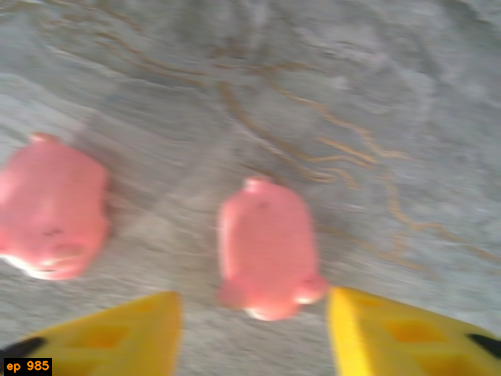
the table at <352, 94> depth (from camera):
4.2 in.
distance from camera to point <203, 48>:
4.3 in.
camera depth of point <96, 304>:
4.7 in.
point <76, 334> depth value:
2.6 in.
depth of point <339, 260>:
4.5 in.
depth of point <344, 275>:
4.5 in.
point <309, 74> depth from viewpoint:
4.2 in.
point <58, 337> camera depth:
2.6 in.
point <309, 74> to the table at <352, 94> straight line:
0.7 in.
